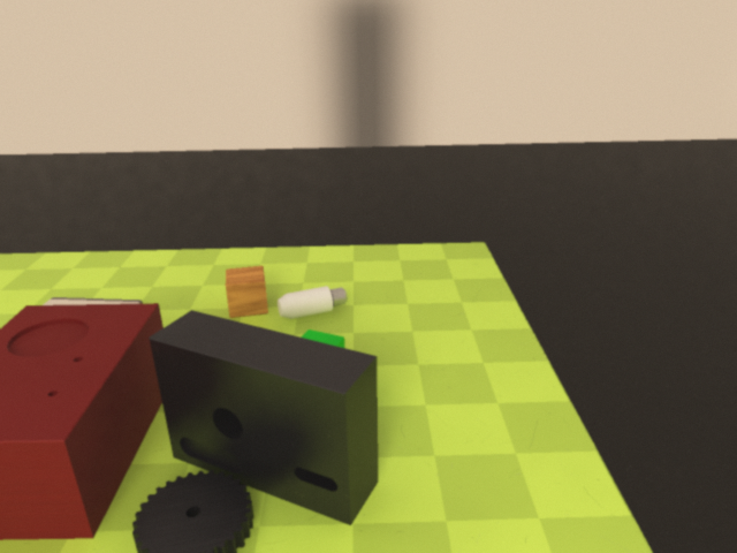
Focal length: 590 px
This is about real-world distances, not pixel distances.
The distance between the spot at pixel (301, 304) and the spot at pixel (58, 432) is 0.217 metres.
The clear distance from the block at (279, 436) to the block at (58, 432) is 0.021 metres.
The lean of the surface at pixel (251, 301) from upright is 0°.
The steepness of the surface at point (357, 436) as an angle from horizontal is 90°.
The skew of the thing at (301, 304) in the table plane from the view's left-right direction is 22°.
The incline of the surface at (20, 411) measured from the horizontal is 0°.
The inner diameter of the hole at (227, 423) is 0.018 metres.
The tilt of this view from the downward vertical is 65°.
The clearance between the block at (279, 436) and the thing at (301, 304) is 0.121 metres.
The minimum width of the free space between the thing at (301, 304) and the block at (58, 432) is 0.096 metres.
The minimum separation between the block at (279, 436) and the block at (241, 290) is 0.127 metres.
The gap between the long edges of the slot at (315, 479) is 0.008 metres.
